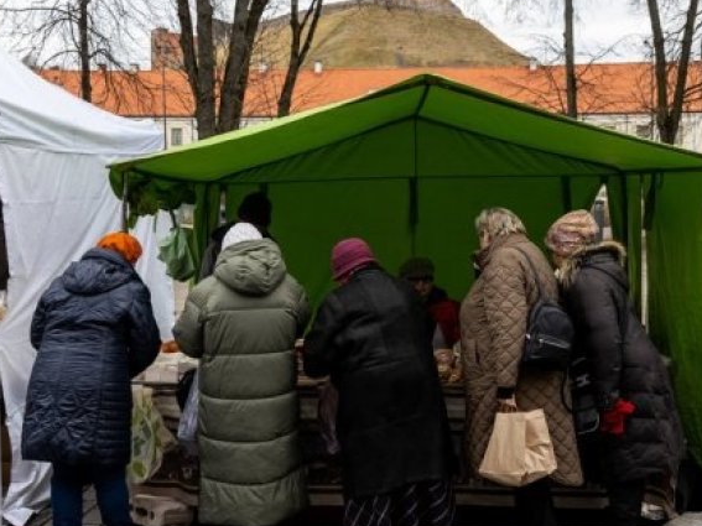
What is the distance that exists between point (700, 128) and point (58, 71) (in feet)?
102

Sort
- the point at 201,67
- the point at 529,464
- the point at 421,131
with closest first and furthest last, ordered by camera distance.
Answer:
the point at 529,464 < the point at 421,131 < the point at 201,67

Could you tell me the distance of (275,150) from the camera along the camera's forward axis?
20.1 feet

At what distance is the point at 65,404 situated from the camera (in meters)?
4.33

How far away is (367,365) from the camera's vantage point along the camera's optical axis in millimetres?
4183

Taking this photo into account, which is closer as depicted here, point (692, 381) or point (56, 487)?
point (56, 487)

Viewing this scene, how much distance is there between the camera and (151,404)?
5.20 m

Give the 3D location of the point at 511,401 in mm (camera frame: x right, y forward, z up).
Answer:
(702, 4149, -604)

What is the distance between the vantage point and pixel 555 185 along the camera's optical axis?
299 inches

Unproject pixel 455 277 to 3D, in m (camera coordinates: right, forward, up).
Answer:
(0.87, 8.01, -0.12)

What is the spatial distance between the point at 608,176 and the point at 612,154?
5.37 ft

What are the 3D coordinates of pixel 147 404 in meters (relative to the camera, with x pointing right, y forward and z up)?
(-1.08, 5.20, -0.75)

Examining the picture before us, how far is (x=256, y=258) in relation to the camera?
14.3 ft

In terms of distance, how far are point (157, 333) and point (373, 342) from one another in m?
1.12

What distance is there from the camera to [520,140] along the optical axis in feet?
20.8

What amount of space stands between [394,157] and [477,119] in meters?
1.71

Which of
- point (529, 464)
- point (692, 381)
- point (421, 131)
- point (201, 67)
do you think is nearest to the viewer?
point (529, 464)

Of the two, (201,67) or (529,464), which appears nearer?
(529,464)

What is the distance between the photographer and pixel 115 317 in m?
4.43

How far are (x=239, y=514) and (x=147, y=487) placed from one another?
1.15 meters

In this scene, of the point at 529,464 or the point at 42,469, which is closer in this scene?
the point at 529,464

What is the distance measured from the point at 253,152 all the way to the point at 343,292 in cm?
198

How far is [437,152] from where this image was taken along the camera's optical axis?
7.43 metres
